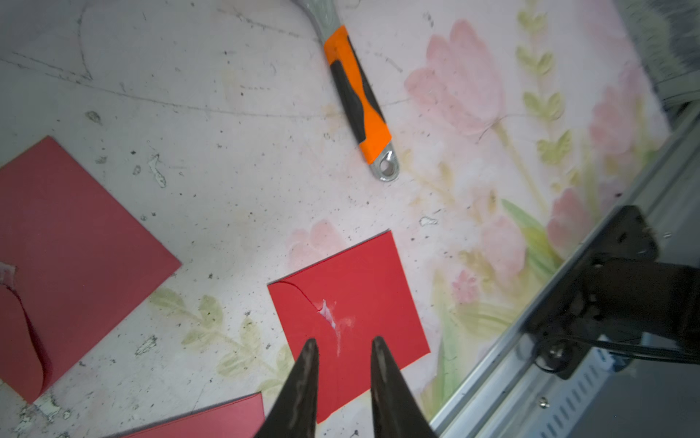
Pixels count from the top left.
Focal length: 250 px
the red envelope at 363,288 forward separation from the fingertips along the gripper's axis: 9.6 cm
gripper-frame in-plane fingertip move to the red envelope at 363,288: Right: 1.6 cm / down: 5.8 cm
